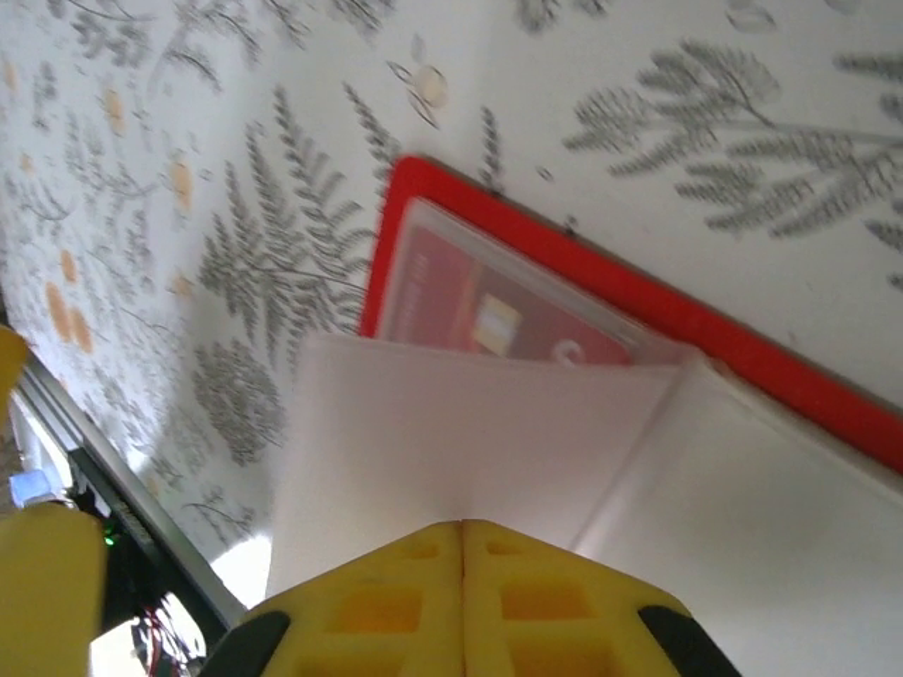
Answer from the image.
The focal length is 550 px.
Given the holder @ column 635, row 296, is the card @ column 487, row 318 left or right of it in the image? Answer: Left
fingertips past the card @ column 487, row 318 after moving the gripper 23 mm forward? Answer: No
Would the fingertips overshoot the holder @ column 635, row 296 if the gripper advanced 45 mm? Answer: Yes
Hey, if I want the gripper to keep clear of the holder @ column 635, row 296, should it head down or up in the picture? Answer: Down
